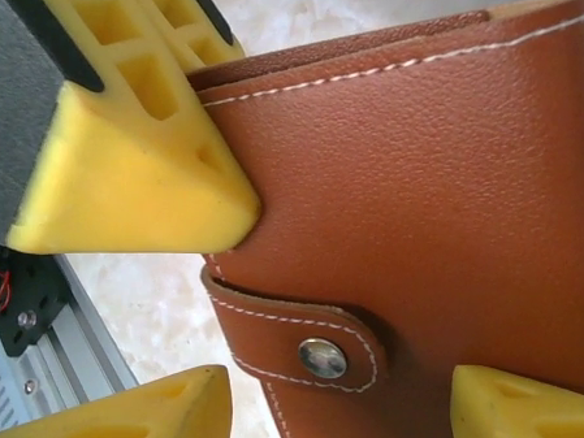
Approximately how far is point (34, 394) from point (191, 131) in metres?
0.38

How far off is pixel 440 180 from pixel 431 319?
2.6cm

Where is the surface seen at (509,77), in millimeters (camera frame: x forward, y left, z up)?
(61, -27, 18)

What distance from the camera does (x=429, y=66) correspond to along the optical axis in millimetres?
66

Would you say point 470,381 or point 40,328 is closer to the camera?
point 470,381

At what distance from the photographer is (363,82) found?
72 mm

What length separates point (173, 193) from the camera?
8.6 cm

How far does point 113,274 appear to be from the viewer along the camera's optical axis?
38.7 cm

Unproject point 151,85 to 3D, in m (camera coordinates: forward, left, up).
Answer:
(0.089, 0.024, 0.023)

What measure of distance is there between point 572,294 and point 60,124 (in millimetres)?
78

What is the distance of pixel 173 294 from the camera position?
350 mm

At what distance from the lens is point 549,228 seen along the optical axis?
6.8 cm

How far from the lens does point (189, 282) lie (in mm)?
346

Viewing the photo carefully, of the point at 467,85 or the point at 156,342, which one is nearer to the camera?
the point at 467,85

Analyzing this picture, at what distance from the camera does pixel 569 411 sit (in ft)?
0.23

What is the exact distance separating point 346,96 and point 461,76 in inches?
0.68

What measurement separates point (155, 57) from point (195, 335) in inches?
10.50

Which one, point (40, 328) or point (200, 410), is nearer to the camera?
point (200, 410)

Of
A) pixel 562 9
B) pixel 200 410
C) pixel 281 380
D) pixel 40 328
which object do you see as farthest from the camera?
pixel 40 328

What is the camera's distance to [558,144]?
0.06 meters

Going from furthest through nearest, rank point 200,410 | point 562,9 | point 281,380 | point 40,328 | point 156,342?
point 40,328 → point 156,342 → point 281,380 → point 200,410 → point 562,9

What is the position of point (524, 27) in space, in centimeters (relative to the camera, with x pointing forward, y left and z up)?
(5.8, -2.8, 2.3)

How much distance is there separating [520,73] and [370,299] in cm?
4.6
